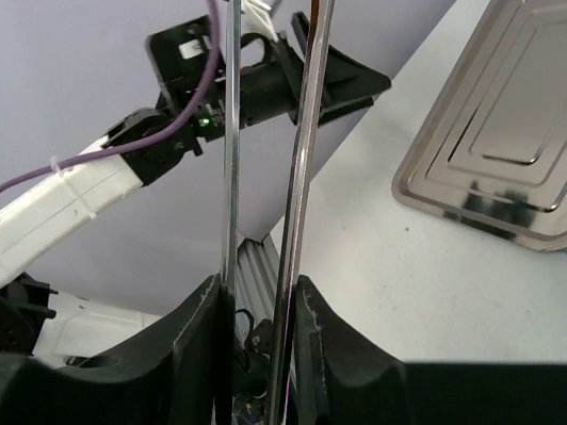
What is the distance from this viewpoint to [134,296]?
862 mm

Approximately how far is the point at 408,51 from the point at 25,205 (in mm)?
634

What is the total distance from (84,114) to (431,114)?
0.514 meters

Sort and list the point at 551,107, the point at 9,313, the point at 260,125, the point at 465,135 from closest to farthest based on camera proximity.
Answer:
the point at 9,313 → the point at 551,107 → the point at 465,135 → the point at 260,125

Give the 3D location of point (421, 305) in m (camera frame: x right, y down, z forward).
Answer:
(0.162, 0.109, 0.486)

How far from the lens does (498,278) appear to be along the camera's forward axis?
1.404 feet

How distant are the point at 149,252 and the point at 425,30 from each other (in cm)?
64.2

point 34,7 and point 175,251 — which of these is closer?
point 34,7

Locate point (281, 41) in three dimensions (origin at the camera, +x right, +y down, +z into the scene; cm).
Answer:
(-0.2, -18.0, 44.7)

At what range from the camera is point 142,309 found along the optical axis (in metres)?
0.888

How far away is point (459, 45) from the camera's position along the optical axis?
2.019 feet

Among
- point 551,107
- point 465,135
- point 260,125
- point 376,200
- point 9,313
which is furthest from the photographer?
point 260,125

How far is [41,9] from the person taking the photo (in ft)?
1.828

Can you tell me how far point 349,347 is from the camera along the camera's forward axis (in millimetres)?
80

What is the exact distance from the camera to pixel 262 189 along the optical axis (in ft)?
2.630

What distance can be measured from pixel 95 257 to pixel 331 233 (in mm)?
454

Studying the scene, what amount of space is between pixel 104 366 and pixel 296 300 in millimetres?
62

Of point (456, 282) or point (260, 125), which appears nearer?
point (456, 282)

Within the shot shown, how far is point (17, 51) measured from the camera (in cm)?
57.5

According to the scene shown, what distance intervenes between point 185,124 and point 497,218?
13.58 inches

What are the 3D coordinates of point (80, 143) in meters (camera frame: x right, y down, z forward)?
(-0.324, -0.110, 0.664)

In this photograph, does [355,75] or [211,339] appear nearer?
[211,339]

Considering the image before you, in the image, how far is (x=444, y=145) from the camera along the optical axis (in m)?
0.557
